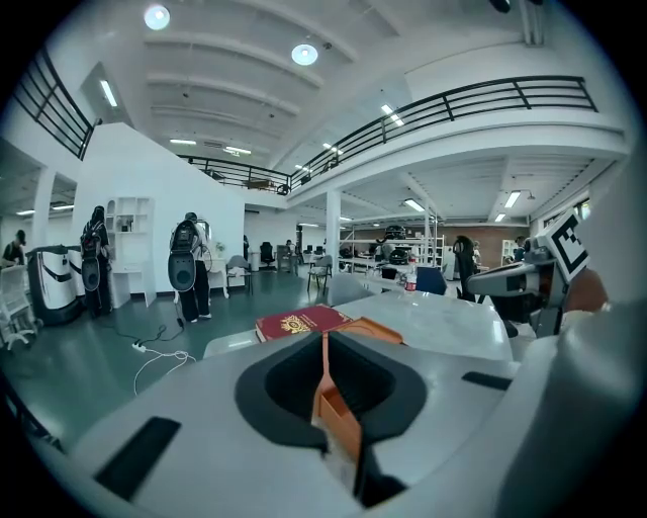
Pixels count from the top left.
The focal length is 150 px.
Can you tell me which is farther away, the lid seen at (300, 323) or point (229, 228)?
Point (229, 228).
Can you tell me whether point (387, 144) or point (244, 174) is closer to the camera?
Point (387, 144).
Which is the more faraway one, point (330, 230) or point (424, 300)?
Point (330, 230).
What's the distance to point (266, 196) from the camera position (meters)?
4.58m.
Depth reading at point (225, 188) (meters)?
2.74m.
